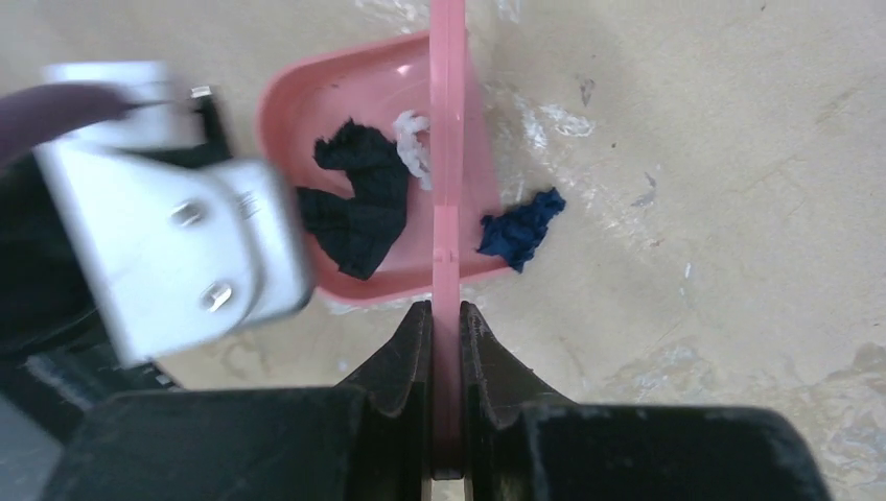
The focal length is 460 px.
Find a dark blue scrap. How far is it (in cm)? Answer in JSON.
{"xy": [522, 230], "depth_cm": 26.5}
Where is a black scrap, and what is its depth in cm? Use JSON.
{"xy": [360, 198], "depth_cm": 26.0}
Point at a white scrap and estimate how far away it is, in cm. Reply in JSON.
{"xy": [413, 141], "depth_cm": 26.5}
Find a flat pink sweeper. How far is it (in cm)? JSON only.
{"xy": [447, 125], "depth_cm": 12.7}
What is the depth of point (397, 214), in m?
0.257
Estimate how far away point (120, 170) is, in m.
0.098
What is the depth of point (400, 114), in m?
0.267
